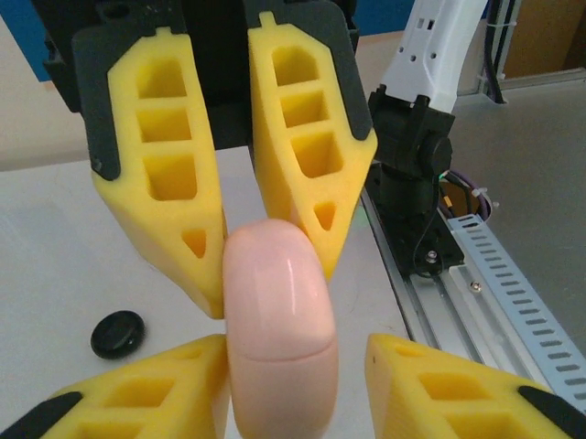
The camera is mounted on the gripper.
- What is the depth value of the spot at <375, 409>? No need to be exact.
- 8 centimeters from the camera.
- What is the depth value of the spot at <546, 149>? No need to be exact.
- 52 centimeters from the camera.
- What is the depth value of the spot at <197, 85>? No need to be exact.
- 8 centimeters from the camera.
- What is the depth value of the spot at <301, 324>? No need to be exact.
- 6 centimeters from the camera.
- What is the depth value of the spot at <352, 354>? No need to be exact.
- 32 centimeters from the camera.
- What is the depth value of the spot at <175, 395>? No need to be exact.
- 6 centimeters from the camera.
